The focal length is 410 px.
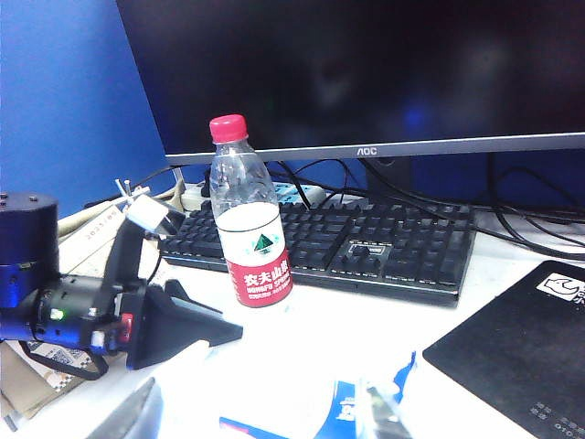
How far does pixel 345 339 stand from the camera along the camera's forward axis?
41.7 cm

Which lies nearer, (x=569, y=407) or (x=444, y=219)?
(x=569, y=407)

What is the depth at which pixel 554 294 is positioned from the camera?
0.414 metres

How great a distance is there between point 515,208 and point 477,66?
22.4cm

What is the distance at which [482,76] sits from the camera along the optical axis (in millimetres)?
404

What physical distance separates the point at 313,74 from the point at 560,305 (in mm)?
348

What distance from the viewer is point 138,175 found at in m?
0.806

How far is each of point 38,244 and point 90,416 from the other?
18.1 centimetres

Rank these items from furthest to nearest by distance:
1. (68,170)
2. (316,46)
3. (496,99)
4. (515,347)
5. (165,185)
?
(165,185), (68,170), (316,46), (496,99), (515,347)

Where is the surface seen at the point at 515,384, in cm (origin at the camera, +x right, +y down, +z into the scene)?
(17.4, 13.3, 33.4)

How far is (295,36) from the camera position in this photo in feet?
1.511

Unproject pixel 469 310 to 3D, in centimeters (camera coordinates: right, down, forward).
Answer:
(17.3, 9.3, 42.1)

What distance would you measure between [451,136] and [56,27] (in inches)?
24.35

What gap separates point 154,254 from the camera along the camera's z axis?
0.479 meters

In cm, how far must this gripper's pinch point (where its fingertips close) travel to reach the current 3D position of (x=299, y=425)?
20.1

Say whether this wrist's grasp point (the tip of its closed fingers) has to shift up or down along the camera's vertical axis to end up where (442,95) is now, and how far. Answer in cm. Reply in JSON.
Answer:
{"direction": "up", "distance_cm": 16.2}

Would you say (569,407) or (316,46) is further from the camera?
(316,46)

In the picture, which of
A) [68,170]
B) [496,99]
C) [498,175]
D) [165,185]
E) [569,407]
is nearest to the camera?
[569,407]

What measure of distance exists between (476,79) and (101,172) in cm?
62.9

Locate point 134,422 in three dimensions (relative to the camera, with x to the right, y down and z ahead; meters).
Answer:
(-0.031, 0.038, 0.079)

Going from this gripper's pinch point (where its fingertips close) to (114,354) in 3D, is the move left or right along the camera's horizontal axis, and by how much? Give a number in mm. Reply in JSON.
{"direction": "left", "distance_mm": 128}

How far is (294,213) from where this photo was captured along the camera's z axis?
593mm

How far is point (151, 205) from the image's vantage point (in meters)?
0.328

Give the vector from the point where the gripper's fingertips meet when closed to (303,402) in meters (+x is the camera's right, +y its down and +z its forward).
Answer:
(0.012, 0.089, 0.190)

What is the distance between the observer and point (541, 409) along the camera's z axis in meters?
0.311

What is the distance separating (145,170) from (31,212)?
534mm

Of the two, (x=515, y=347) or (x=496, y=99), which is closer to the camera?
(x=515, y=347)
